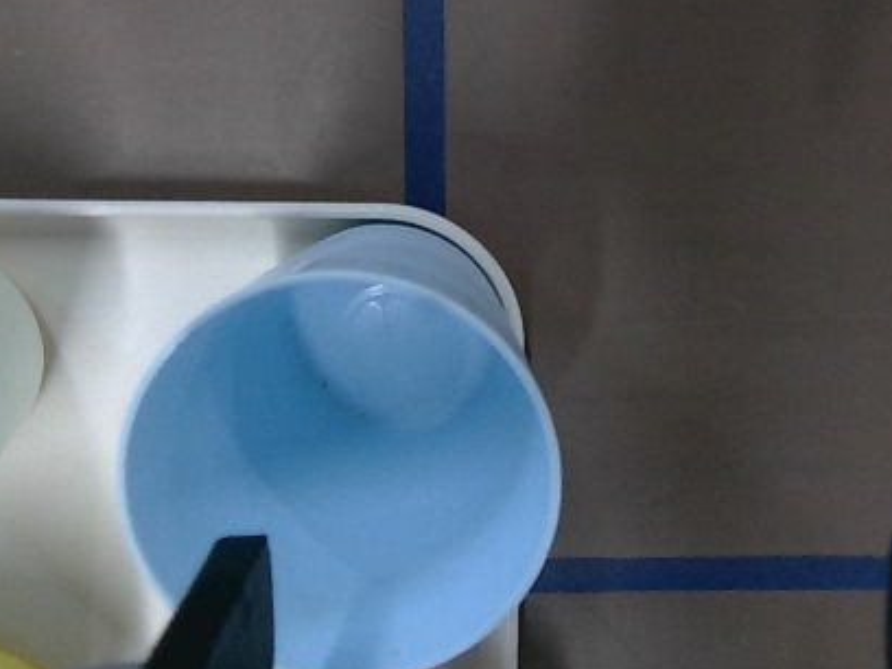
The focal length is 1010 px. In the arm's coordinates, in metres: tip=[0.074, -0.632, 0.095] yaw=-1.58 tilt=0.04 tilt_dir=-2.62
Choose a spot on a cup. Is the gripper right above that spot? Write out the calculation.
Cup: at (346, 412)
Where the gripper would land: (554, 359)
Gap right in the image ≈ -0.054 m
Gap up in the image ≈ -0.011 m
Image right, in the arm's axes = (cos(yaw), sin(yaw)) = (cos(-1.58), sin(-1.58)) = (-0.009, -1.000)
Image up, in the arm's axes = (-sin(yaw), cos(yaw)) = (1.000, -0.009)
Move = gap right * image right + gap up * image up = -0.054 * (-0.009, -1.000) + (-0.011) * (1.000, -0.009) = (-0.011, 0.054) m
Goal = tip + move = (0.074, -0.632) + (-0.011, 0.054) = (0.063, -0.578) m
Distance to move = sqrt((-0.011)^2 + 0.054^2) = 0.055 m
Lined up (within 0.02 m)? 0.055 >= 0.02, so no
